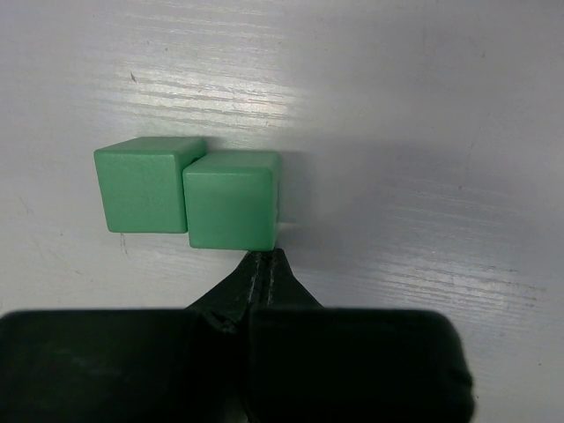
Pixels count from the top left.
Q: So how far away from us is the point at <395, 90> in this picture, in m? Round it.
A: 0.13
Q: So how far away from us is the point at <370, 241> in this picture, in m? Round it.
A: 0.15
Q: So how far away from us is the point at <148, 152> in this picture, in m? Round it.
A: 0.11
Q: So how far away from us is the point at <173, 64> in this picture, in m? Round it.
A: 0.13
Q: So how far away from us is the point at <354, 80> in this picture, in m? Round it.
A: 0.13
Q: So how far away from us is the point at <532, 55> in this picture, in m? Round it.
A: 0.12
